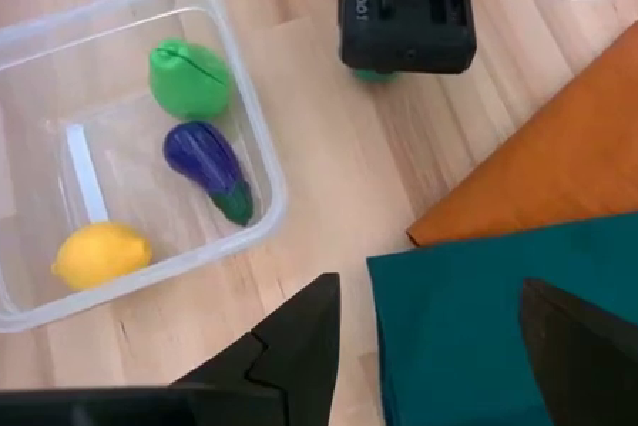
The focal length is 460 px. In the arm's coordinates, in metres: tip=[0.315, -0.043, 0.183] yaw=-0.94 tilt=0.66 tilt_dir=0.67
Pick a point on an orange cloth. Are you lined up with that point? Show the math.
Orange cloth: pixel (637, 143)
Spot straight below the gripper: (407, 335)
Error right in the picture ≈ 0.156 m
Error up in the picture ≈ 0.127 m
Picture right, in the arm's axes = (cos(yaw), sin(yaw)) = (cos(-0.94), sin(-0.94)) = (0.590, -0.808)
Picture up, in the arm's axes = (-sin(yaw), cos(yaw)) = (0.808, 0.590)
Move = error right × picture right + error up × picture up = 0.156 × (0.590, -0.808) + 0.127 × (0.808, 0.590) = (0.195, -0.051) m
Target = tip + move = (0.315, -0.043) + (0.195, -0.051) = (0.510, -0.094) m
Length of the move = √(0.195² + (-0.051)²) = 0.202 m
Lined up (within 0.02 m)? 0.202 ≥ 0.02, so no
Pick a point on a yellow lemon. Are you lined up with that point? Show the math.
Yellow lemon: pixel (106, 251)
Spot straight below the gripper: (407, 335)
Error right in the picture ≈ -0.169 m
Error up in the picture ≈ 0.043 m
Picture right, in the arm's axes = (cos(yaw), sin(yaw)) = (cos(-0.94), sin(-0.94)) = (0.590, -0.808)
Picture up, in the arm's axes = (-sin(yaw), cos(yaw)) = (0.808, 0.590)
Move = error right × picture right + error up × picture up = -0.169 × (0.590, -0.808) + 0.043 × (0.808, 0.590) = (-0.065, 0.162) m
Target = tip + move = (0.315, -0.043) + (-0.065, 0.162) = (0.250, 0.119) m
Length of the move = √((-0.065)² + 0.162²) = 0.175 m
Lined up (within 0.02 m)? 0.175 ≥ 0.02, so no
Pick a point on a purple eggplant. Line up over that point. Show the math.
Purple eggplant: pixel (201, 157)
Spot straight below the gripper: (407, 335)
Error right in the picture ≈ -0.124 m
Error up in the picture ≈ 0.103 m
Picture right, in the arm's axes = (cos(yaw), sin(yaw)) = (cos(-0.94), sin(-0.94)) = (0.590, -0.808)
Picture up, in the arm's axes = (-sin(yaw), cos(yaw)) = (0.808, 0.590)
Move = error right × picture right + error up × picture up = -0.124 × (0.590, -0.808) + 0.103 × (0.808, 0.590) = (0.010, 0.161) m
Target = tip + move = (0.315, -0.043) + (0.010, 0.161) = (0.325, 0.118) m
Length of the move = √(0.010² + 0.161²) = 0.161 m
Already lined up (within 0.02 m)? 0.161 ≥ 0.02, so no
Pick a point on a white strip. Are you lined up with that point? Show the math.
White strip: pixel (93, 198)
Spot straight below the gripper: (407, 335)
Error right in the picture ≈ -0.208 m
Error up in the picture ≈ 0.087 m
Picture right, in the arm's axes = (cos(yaw), sin(yaw)) = (cos(-0.94), sin(-0.94)) = (0.590, -0.808)
Picture up, in the arm's axes = (-sin(yaw), cos(yaw)) = (0.808, 0.590)
Move = error right × picture right + error up × picture up = -0.208 × (0.590, -0.808) + 0.087 × (0.808, 0.590) = (-0.052, 0.219) m
Target = tip + move = (0.315, -0.043) + (-0.052, 0.219) = (0.263, 0.176) m
Length of the move = √((-0.052)² + 0.219²) = 0.225 m
Lined up (within 0.02 m)? 0.225 ≥ 0.02, so no
